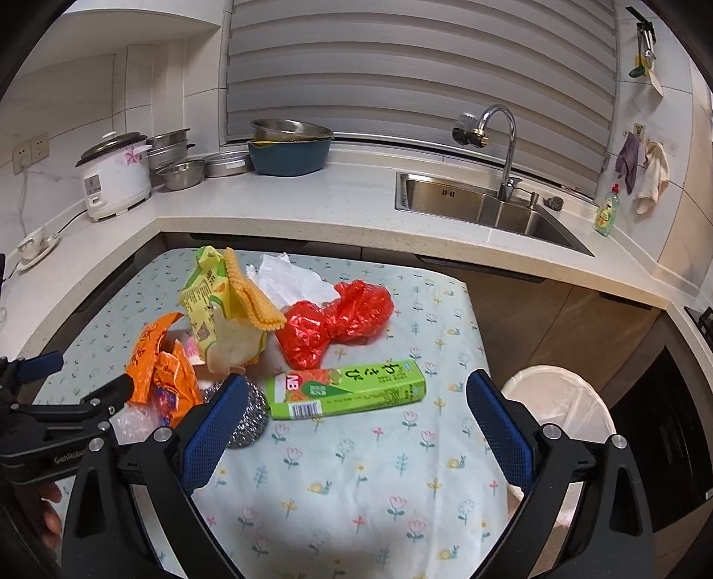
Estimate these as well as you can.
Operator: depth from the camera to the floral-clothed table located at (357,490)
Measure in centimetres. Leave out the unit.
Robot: 21.0
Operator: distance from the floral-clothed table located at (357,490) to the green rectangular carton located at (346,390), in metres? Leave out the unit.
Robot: 0.104
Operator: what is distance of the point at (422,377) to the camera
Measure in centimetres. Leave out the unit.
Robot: 28.0
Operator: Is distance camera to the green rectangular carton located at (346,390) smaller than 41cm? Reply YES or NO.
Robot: YES
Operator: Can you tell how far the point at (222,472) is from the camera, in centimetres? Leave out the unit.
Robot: 20.7
